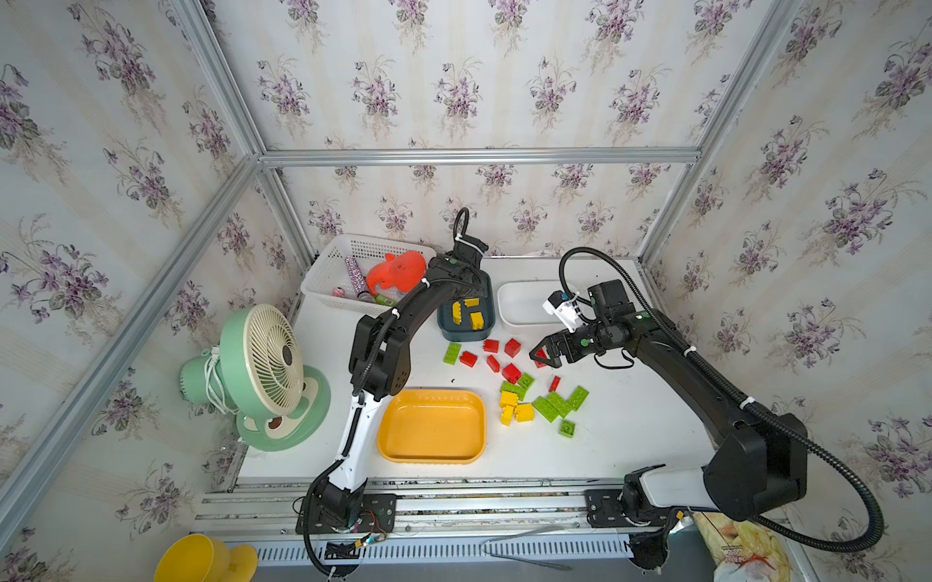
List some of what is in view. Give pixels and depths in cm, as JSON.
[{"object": "red lego brick", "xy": [512, 347], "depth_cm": 97.7}, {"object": "red lego brick", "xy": [511, 373], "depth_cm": 93.8}, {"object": "red flat lego brick", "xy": [491, 362], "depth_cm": 96.2}, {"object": "green lego plate", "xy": [451, 357], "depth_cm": 99.5}, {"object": "green lego plate", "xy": [506, 386], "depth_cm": 92.8}, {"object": "yellow lego brick", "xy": [507, 405], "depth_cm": 85.9}]
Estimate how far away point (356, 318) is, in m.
1.07
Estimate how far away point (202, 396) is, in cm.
68.8
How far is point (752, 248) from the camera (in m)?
0.85
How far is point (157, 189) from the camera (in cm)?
66.9
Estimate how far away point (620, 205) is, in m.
1.15
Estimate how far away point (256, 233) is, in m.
0.96
